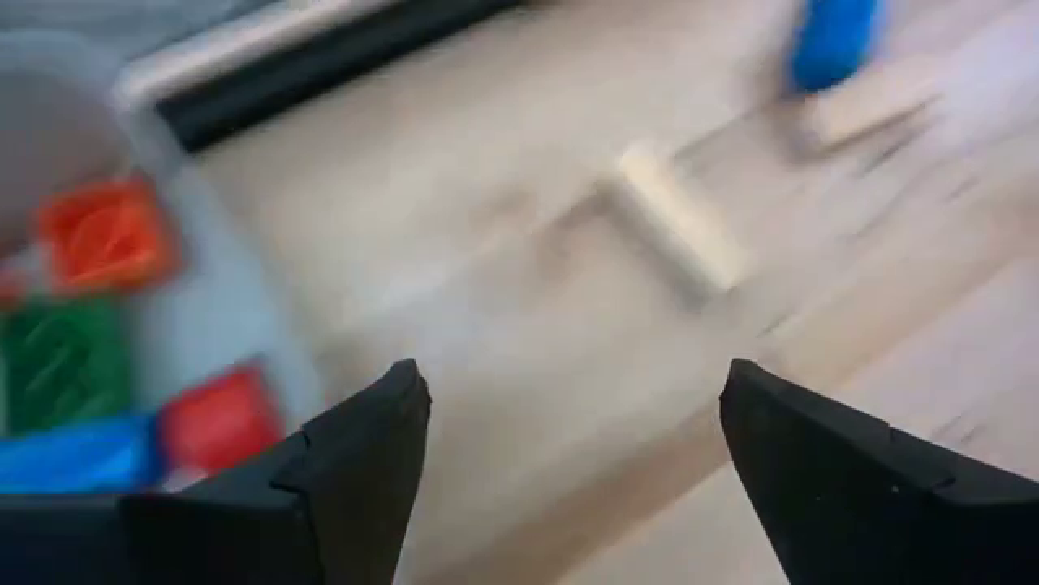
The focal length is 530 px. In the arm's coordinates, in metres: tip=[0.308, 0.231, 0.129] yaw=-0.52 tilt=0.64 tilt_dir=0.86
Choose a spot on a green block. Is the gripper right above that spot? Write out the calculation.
Green block: at (62, 343)
Where the gripper would land: (512, 416)
Error right in the image ~ -0.159 m
Error up in the image ~ 0.023 m
Image right, in the arm's axes = (cos(yaw), sin(yaw)) = (cos(-0.52), sin(-0.52)) = (0.868, -0.497)
Image up, in the arm's axes = (-sin(yaw), cos(yaw)) = (0.497, 0.868)
Move = error right * image right + error up * image up = -0.159 * (0.868, -0.497) + 0.023 * (0.497, 0.868) = (-0.127, 0.099) m
Goal = tip + move = (0.308, 0.231) + (-0.127, 0.099) = (0.181, 0.330) m
Length of the move = sqrt((-0.127)**2 + 0.099**2) = 0.161 m
Lined up (within 0.02 m)? 0.161 >= 0.02, so no
